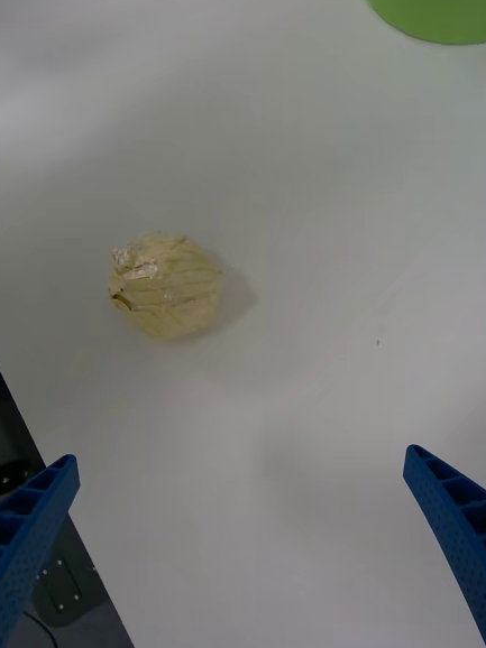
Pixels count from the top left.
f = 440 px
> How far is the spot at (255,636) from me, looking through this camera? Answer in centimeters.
Somewhere near 25.7cm.
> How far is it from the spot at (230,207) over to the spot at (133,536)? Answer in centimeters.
About 22.8cm, straight-line.
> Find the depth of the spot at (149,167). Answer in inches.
Estimated at 12.7in.
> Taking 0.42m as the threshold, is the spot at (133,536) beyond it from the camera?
no
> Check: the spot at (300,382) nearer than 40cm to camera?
yes
